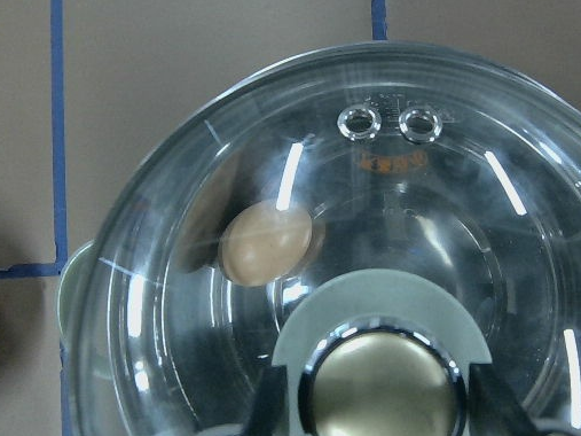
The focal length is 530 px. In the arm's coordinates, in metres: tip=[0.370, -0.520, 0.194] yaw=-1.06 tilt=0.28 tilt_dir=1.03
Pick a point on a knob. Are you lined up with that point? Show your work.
Knob: pixel (381, 405)
Going straight down, the gripper lands at: (376, 392)
Gap right in the image ~ 0.003 m
Gap up in the image ~ 0.001 m
Image right, in the arm's axes = (cos(yaw), sin(yaw)) = (cos(-1.06), sin(-1.06)) = (0.489, -0.872)
Image up, in the arm's axes = (-sin(yaw), cos(yaw)) = (0.872, 0.489)
Move = gap right * image right + gap up * image up = 0.003 * (0.489, -0.872) + 0.001 * (0.872, 0.489) = (0.002, -0.002) m
New position = tip + move = (0.370, -0.520) + (0.002, -0.002) = (0.372, -0.522) m
Distance to move = sqrt(0.002**2 + (-0.002)**2) = 0.003 m
Lined up (within 0.02 m)? 0.003 < 0.02, so yes
